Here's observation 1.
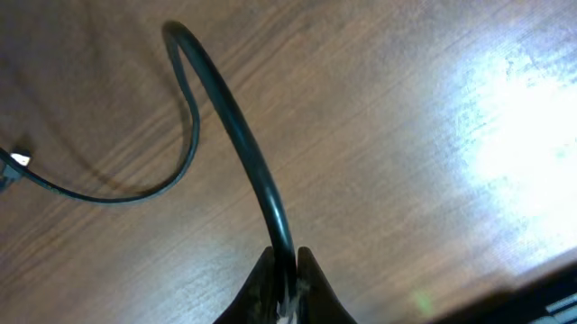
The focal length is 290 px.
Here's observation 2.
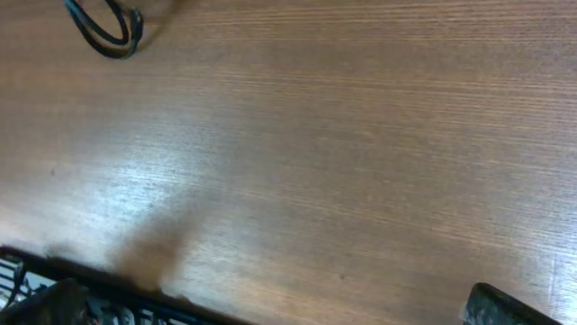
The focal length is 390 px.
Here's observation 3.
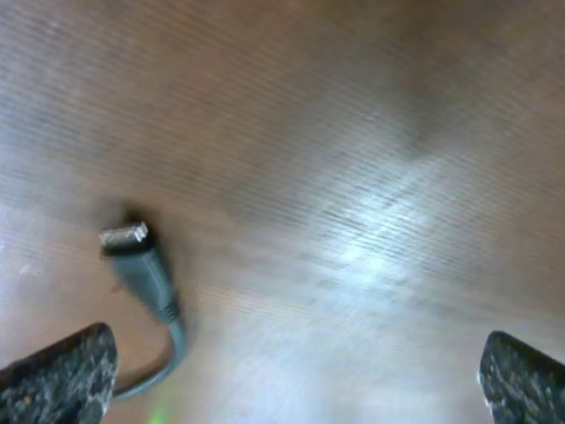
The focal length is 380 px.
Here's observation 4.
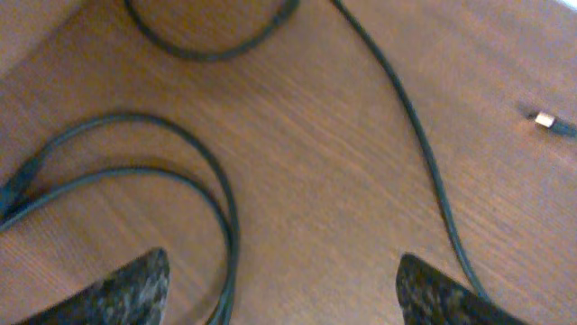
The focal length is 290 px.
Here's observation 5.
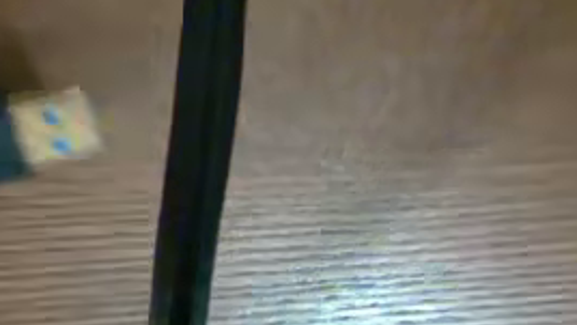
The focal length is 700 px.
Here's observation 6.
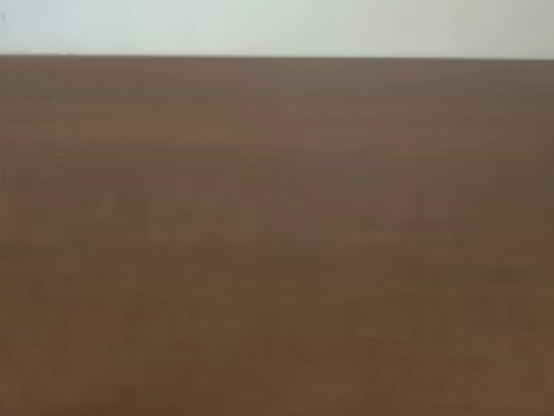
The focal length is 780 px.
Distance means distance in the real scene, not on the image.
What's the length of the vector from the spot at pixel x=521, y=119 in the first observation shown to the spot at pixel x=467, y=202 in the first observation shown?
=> 7.7 cm
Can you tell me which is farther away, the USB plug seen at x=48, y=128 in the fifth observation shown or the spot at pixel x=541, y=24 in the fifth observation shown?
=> The spot at pixel x=541, y=24 in the fifth observation shown
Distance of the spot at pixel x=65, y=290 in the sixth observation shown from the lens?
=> 40.6 cm
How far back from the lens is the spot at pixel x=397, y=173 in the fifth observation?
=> 15.2 cm
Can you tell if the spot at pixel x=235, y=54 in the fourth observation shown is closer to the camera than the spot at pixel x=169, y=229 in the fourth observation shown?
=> Nope
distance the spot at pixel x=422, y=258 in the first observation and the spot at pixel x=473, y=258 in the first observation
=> 4.7 cm
